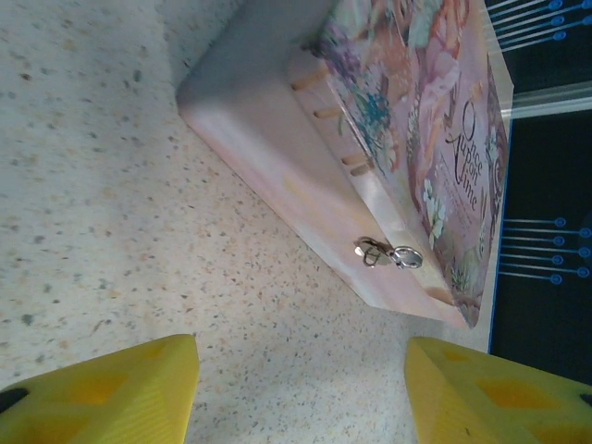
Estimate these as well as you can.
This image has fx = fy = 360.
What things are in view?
A decorated box with a clasp, yellow gripper fingers and dark panels with blue markings.
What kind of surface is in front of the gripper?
It is a light-coloured surface covered in small dark and brown speckles.
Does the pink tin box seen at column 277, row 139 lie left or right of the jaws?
left
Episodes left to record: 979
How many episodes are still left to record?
979 episodes
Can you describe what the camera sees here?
A pale pink box with a metal clasp and a decorated lid sits at an angle on a light speckled surface. Two yellow gripper fingers reach in from the bottom of the view. Dark panels with blue markings are visible along the right side.
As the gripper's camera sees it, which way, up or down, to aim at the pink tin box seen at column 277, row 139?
up
